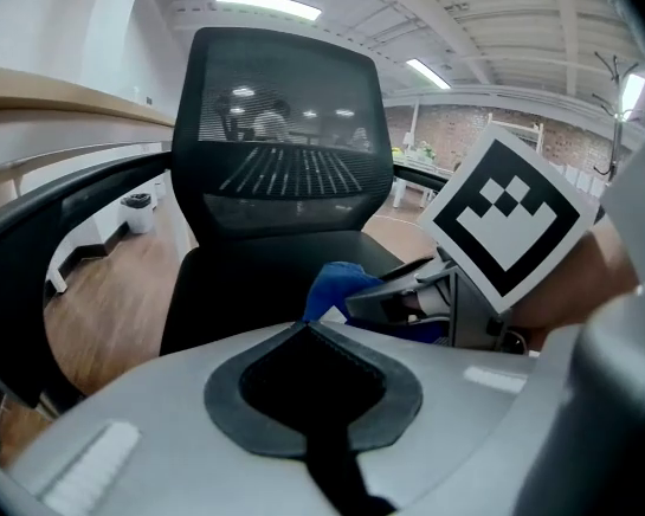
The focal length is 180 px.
(1) distance from camera to the cloth at (336, 288)? Tell me briefly.
Solution: Approximately 19.5 cm.
(2) How far away from the viewer does the surface at (265, 98) sit? Tell me briefly.
Solution: Around 27.3 cm.
(3) What's the camera's distance to the surface at (333, 281)? Tell me briefly.
Solution: Estimated at 19.9 cm.
(4) Find the depth of the surface at (392, 94). Tell me briefly.
Solution: It's roughly 358.1 cm from the lens.
(5) Quick one: depth of the surface at (343, 304)? Tell me briefly.
Solution: Estimated at 19.1 cm.
(6) What's the depth to the surface at (352, 110)? Tell me briefly.
Solution: 35.1 cm or so.
